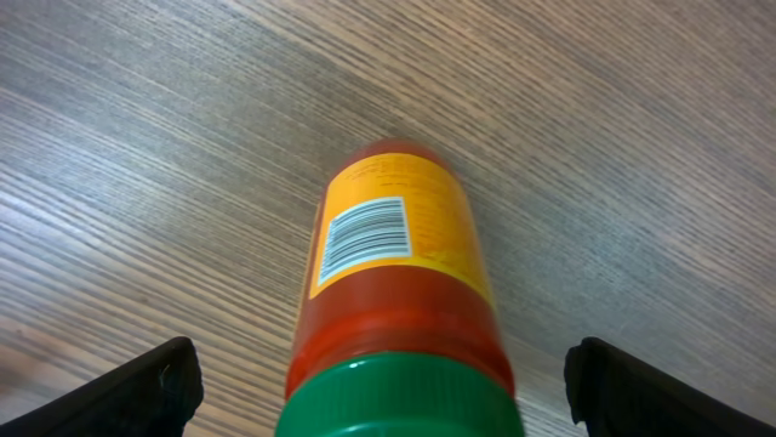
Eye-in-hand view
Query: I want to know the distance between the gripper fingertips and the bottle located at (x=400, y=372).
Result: 0.039 metres away.
